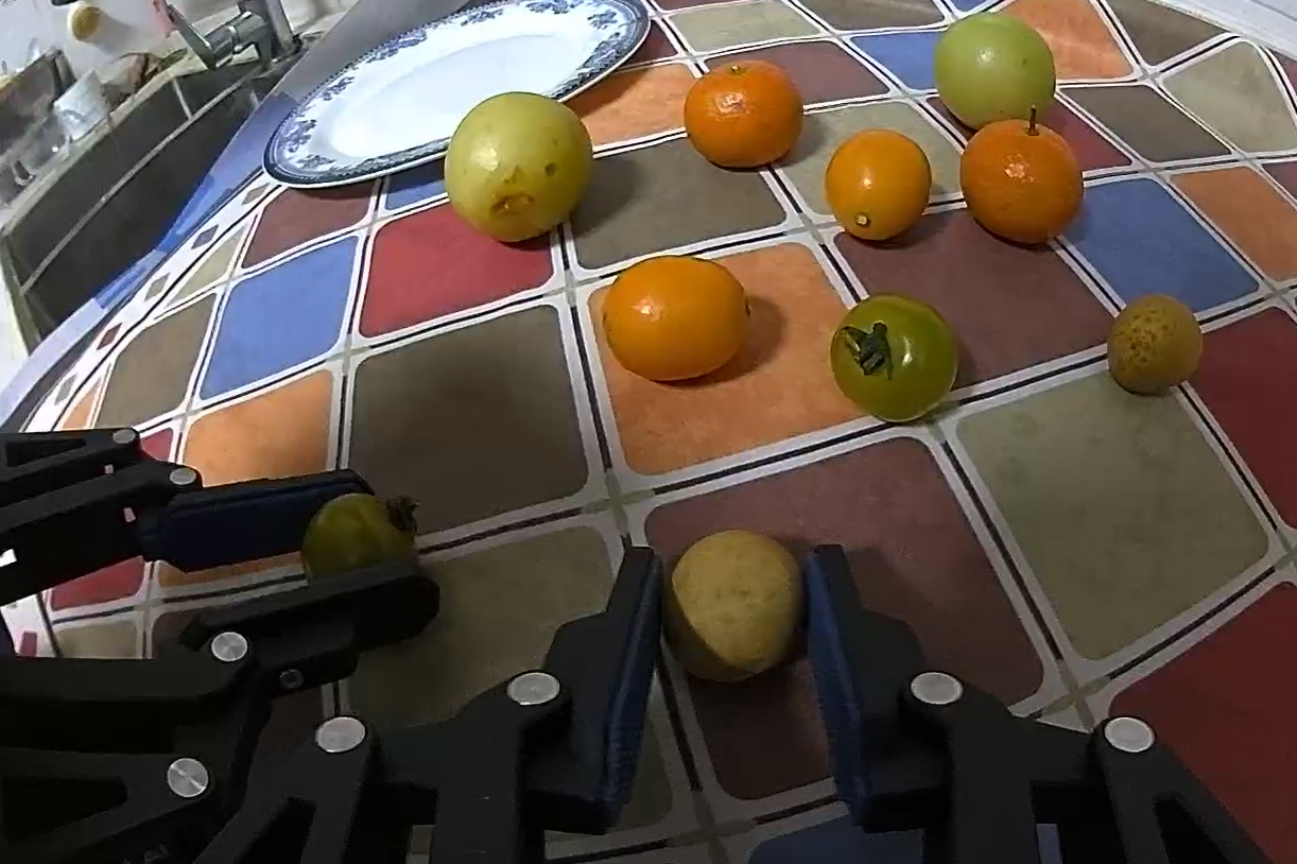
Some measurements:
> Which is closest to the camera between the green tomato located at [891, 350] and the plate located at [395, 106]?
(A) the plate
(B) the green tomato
(B)
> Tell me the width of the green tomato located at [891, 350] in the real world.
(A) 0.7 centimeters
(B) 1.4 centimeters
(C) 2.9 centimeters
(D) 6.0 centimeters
(C)
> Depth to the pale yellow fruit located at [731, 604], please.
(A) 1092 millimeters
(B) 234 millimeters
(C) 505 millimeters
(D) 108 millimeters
(D)
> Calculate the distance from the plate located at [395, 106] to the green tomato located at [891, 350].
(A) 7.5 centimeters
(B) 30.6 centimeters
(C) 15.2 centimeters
(B)
